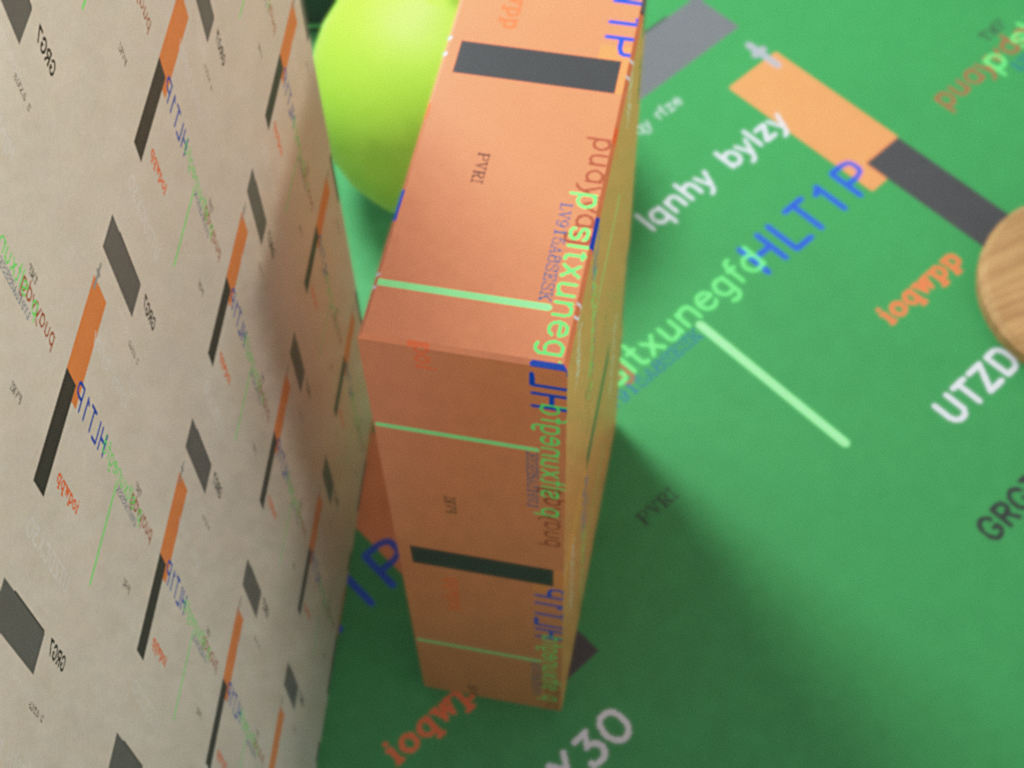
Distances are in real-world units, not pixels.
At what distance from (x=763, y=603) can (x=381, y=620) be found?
4.05 inches

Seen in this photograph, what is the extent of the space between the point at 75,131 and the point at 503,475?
0.123m

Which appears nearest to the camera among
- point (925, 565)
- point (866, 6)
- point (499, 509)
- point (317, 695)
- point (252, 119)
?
point (252, 119)

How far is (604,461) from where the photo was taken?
0.408 metres

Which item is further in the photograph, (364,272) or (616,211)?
(364,272)

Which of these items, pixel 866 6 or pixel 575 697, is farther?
pixel 866 6

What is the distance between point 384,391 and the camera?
268mm

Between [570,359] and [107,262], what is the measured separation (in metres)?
0.083

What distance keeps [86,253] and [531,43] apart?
0.402ft

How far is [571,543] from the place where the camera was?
328 mm

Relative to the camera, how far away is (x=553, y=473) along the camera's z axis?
0.924ft

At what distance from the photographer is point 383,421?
10.94 inches

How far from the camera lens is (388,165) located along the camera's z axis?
428 millimetres

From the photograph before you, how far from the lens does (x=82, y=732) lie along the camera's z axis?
0.671ft

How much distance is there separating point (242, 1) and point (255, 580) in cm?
11.3

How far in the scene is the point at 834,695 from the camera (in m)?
0.391

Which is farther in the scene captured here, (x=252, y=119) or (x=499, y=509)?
(x=499, y=509)

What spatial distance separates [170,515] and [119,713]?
0.033 m

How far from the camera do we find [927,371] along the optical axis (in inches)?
17.44

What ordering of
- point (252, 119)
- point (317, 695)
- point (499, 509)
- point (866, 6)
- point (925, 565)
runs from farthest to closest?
point (866, 6) > point (925, 565) > point (317, 695) > point (499, 509) > point (252, 119)

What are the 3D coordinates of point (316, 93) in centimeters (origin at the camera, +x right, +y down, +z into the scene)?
(-4.3, -6.3, 32.8)

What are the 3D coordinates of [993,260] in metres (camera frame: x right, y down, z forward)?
(0.145, -0.037, 0.454)

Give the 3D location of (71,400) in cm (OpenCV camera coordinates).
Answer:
(-5.6, 0.2, 19.2)
